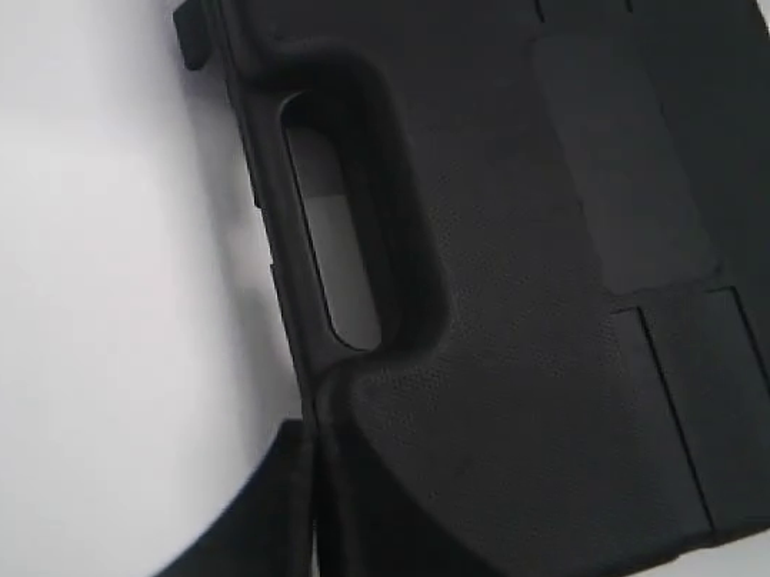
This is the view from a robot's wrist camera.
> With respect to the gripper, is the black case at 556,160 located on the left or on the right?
Right
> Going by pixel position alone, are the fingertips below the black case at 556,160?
Yes
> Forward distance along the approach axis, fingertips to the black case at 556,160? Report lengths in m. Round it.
0.15 metres
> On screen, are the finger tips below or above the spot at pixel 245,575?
Above
